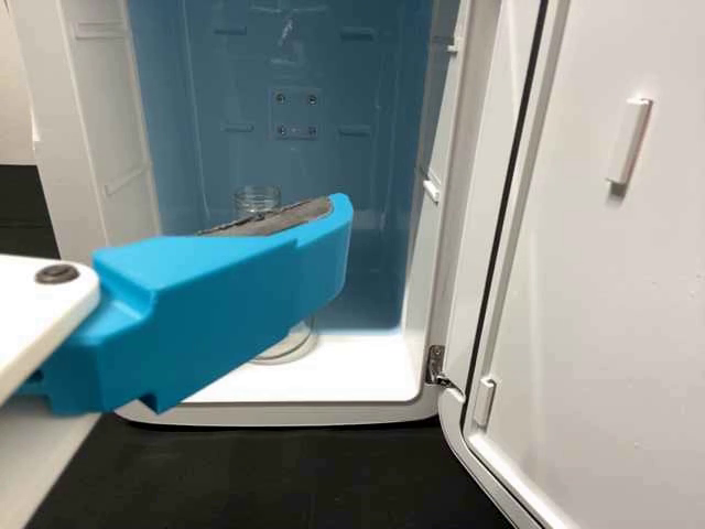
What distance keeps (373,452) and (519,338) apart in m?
0.15

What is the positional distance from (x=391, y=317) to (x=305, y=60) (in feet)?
0.84

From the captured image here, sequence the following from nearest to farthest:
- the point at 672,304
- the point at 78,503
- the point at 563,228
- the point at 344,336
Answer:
the point at 672,304
the point at 563,228
the point at 78,503
the point at 344,336

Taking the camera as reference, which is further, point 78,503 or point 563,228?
point 78,503

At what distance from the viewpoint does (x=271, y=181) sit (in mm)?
497

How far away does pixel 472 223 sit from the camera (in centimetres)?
29.0

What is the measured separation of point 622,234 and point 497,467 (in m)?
0.17

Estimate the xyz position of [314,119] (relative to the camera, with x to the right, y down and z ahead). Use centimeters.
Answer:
(-3.3, -14.3, 47.2)

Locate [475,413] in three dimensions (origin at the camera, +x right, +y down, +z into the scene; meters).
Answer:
(0.084, 0.098, 0.317)

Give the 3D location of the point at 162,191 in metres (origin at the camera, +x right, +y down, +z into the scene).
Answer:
(-0.148, -0.059, 0.386)

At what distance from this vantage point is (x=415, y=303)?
0.38 meters

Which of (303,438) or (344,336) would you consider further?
(344,336)

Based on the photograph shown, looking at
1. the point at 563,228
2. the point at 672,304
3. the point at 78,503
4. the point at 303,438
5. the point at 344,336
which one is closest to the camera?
the point at 672,304

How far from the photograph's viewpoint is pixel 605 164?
0.21m

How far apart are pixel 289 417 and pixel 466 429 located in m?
0.13

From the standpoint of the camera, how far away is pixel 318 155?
48.8 centimetres

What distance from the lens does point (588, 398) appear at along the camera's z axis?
241 millimetres

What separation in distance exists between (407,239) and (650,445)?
0.23m

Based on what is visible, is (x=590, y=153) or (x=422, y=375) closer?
(x=590, y=153)

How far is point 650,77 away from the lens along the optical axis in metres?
0.19

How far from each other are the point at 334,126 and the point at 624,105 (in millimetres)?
311

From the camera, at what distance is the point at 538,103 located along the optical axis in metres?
0.23

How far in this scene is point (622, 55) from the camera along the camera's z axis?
7.81 inches
